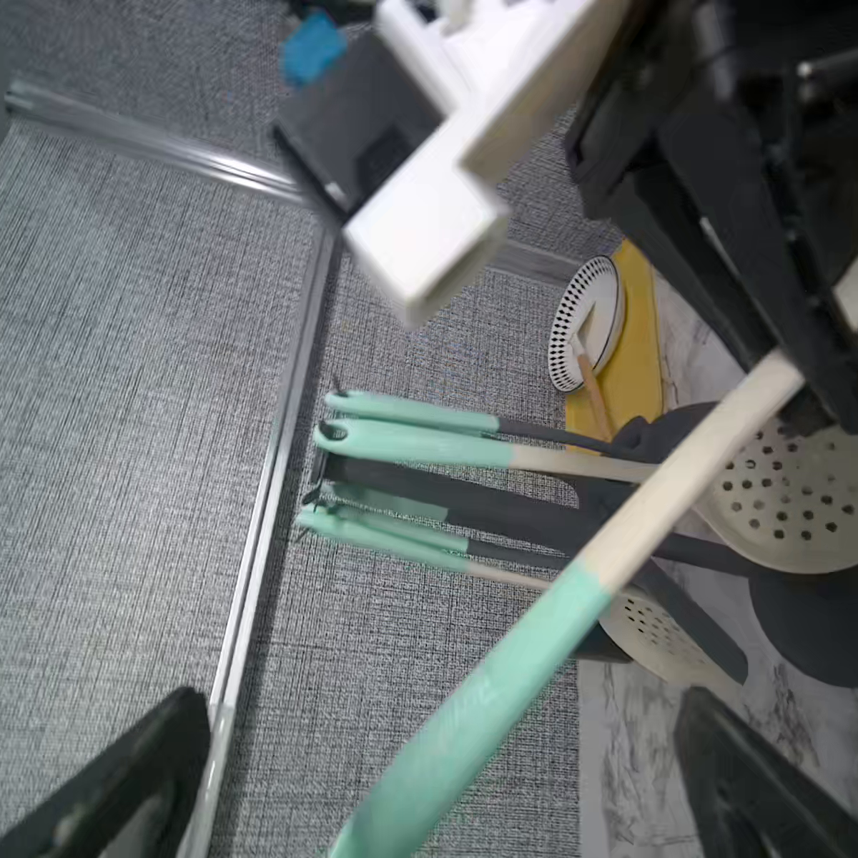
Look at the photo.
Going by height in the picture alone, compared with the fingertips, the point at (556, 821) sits lower.
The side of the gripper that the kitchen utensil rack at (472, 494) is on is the right.
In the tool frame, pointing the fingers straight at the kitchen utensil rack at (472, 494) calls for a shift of 0.027 meters to the right and 0.082 meters down.
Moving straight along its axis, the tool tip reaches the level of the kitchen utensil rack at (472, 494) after 0.198 meters.
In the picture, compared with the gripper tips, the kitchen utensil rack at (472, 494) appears higher.
